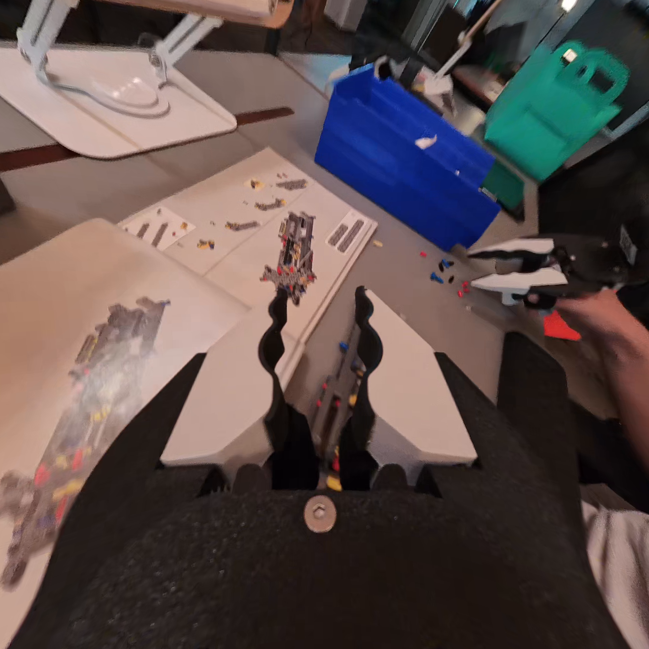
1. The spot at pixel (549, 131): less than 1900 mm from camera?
Yes.
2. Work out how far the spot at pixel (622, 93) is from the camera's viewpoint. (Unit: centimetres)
434.8 cm or so.
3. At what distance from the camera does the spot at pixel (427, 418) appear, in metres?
The depth is 0.072 m.
